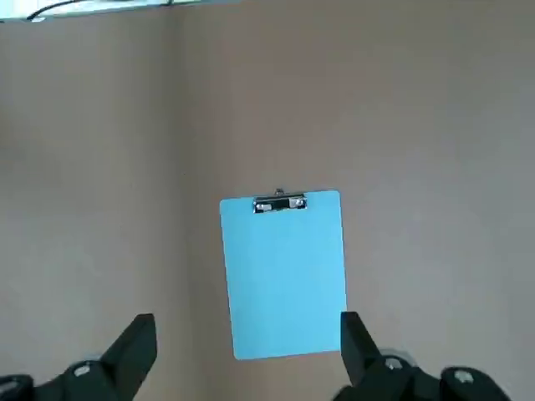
The gripper needs to line up with the metal clip at (281, 200); what side-to-side move does that take?
1. left by 30 mm
2. right by 30 mm
2
What's the horizontal offset of the clipboard at (282, 240) from the tool tip in this view?
1. left by 34 mm
2. right by 34 mm
2
Looking at the wrist camera feed, what's the up/down separation between the metal clip at (281, 200) and the gripper's pointing line?
up by 5 mm
